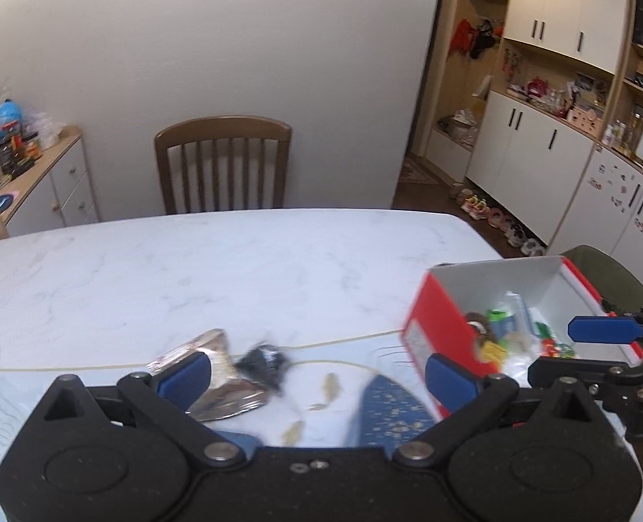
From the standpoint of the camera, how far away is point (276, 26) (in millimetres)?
813

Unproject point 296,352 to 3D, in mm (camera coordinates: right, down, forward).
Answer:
(-26, 97, 337)

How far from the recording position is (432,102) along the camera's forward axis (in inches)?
97.44

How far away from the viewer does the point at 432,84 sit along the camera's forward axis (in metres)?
2.432

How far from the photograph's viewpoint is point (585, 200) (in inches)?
54.09

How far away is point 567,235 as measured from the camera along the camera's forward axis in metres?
1.526

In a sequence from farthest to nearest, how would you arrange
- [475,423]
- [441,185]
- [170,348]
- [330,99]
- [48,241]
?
[441,185] → [330,99] → [48,241] → [170,348] → [475,423]

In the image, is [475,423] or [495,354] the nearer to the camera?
[475,423]

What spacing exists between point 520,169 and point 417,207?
2.503ft

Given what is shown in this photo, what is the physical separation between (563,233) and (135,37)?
2.206 metres

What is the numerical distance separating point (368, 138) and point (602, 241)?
54.78 inches

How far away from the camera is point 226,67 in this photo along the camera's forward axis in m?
0.852

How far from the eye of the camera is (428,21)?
2.928 ft

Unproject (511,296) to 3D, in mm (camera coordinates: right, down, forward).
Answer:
(241, 43, 367)

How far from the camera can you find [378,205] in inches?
53.63

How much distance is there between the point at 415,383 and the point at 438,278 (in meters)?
0.114

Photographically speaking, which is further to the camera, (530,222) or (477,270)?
(530,222)

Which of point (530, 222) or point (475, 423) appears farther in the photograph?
point (530, 222)

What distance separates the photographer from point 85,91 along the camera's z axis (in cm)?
72.4

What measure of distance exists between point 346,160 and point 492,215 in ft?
4.618

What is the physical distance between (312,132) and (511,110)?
5.197 ft

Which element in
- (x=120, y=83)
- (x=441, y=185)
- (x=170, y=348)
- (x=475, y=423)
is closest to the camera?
(x=475, y=423)

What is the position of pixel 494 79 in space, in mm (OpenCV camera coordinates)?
(1233, -1321, 1865)
